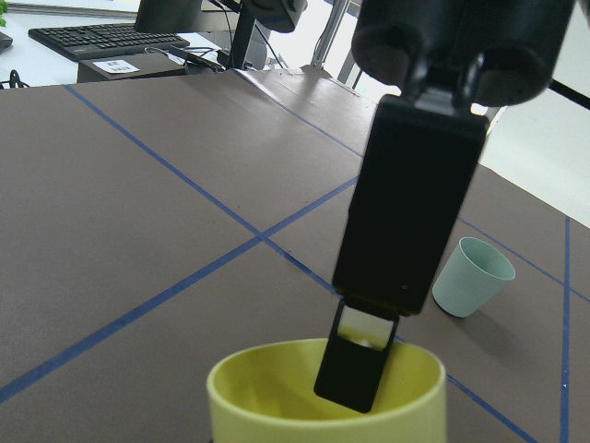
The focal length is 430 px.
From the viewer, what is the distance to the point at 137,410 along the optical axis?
0.32m

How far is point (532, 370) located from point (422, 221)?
508 millimetres

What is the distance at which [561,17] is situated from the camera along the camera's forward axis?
0.444 feet

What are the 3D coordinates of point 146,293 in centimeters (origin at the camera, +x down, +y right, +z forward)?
(6.7, -14.0, 40.3)

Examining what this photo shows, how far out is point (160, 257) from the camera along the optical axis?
44.6 centimetres

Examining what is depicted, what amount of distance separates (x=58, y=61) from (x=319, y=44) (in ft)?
2.16

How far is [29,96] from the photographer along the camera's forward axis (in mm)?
587

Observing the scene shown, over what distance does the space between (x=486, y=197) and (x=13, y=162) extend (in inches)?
34.59

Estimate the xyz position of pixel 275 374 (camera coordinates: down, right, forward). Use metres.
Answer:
(0.057, -0.007, 0.162)

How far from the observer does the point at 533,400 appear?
1.602 ft

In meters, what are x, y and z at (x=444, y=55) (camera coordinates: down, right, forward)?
(-0.055, 0.049, 0.140)

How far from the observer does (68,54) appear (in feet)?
2.93

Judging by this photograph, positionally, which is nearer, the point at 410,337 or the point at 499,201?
the point at 410,337

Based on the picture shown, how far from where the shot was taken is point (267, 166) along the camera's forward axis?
68.6cm

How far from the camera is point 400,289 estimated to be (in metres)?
0.14

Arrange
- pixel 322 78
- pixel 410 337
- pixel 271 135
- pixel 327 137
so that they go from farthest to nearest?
pixel 322 78, pixel 327 137, pixel 271 135, pixel 410 337

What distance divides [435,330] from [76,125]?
53.6cm

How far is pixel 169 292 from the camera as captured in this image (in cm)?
41.5

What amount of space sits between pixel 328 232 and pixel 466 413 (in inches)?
10.93

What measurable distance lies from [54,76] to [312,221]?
596mm

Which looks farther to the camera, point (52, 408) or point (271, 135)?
point (271, 135)

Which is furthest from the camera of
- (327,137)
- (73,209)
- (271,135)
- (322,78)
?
(322,78)

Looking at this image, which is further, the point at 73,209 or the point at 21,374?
the point at 73,209
